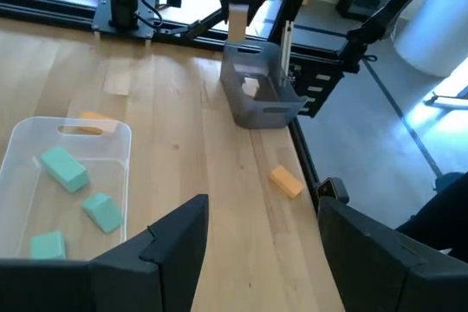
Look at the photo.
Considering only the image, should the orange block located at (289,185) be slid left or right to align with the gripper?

left

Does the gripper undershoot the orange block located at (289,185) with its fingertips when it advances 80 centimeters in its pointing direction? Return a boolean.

false

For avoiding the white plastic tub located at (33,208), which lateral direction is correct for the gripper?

right

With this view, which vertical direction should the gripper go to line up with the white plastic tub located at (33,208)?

down

